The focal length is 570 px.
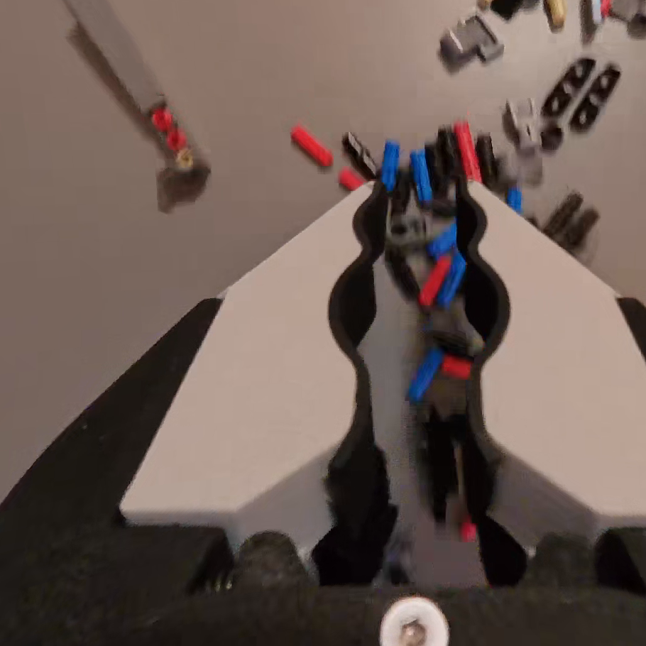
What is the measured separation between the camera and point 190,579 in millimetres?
64

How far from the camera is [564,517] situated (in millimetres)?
65

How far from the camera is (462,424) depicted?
17.4 cm

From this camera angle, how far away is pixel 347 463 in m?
0.073

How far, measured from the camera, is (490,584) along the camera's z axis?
17.8 centimetres

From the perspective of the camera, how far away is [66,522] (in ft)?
0.234

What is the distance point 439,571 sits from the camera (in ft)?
0.593
